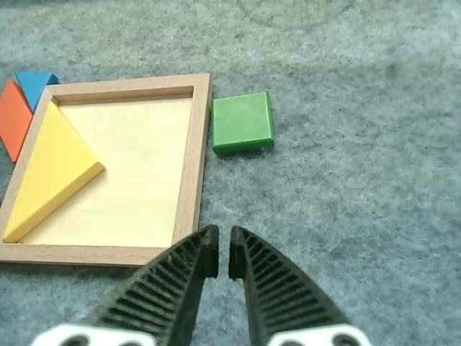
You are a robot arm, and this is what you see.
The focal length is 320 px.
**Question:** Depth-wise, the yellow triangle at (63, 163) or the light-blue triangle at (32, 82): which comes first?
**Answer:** From the camera's viewpoint, the closer of the yellow triangle at (63, 163) and the light-blue triangle at (32, 82) is the yellow triangle.

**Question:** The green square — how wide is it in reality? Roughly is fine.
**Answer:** Edge to edge, the green square spans 3 centimetres.

